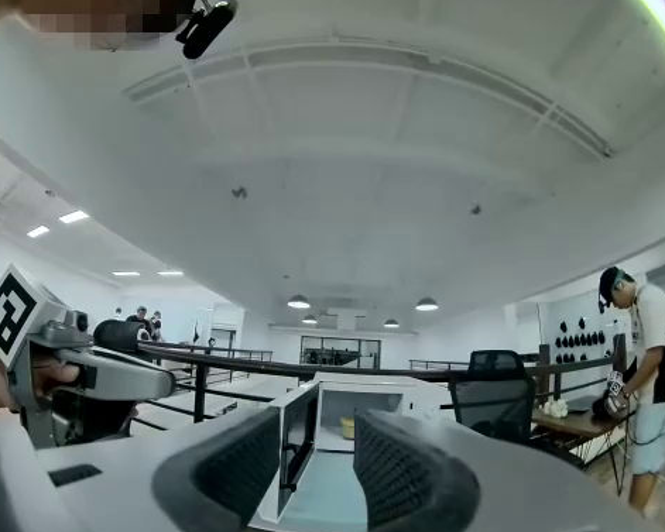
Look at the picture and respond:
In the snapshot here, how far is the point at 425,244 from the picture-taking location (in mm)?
4416

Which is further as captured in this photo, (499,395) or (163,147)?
(163,147)

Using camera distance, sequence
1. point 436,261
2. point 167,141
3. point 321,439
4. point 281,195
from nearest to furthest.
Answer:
point 321,439, point 167,141, point 281,195, point 436,261

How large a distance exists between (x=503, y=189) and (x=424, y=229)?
1542mm

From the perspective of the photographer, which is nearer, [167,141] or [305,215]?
[167,141]

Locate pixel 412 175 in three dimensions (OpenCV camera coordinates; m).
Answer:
(1.153, -1.320, 2.972)

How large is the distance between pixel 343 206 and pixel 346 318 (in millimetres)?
4117

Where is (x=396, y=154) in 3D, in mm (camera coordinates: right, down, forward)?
(832, -1477, 2692)

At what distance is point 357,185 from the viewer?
3.233m

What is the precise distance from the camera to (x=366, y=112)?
2.217 meters

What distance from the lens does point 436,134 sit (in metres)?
2.359

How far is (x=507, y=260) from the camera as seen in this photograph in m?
3.550

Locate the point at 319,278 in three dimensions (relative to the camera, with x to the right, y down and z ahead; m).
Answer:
(-0.354, 0.350, 5.950)

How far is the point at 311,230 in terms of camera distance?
422.5 centimetres

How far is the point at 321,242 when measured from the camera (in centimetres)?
454.7

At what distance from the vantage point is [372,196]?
341.6 centimetres

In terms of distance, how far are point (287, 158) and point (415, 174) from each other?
1.786 meters

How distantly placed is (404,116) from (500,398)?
2.752 meters

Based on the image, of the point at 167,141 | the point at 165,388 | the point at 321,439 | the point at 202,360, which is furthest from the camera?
the point at 167,141

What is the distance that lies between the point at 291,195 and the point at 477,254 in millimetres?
4102

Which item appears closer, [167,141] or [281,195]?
[167,141]

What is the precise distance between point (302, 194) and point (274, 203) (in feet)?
1.708

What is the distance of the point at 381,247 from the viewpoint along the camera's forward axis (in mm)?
4620
